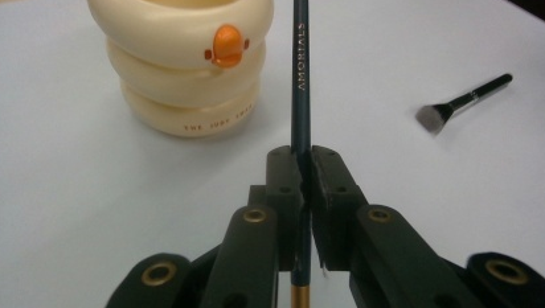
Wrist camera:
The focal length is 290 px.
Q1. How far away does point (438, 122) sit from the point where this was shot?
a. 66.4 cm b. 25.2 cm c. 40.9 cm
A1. b

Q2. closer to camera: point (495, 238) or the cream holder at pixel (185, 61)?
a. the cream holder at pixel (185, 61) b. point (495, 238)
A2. a

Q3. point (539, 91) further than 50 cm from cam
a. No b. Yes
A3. a

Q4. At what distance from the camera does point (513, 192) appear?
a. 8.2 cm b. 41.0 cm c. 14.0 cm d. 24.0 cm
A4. d

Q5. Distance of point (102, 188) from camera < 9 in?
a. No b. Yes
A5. b

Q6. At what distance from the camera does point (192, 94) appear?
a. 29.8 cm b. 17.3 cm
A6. b

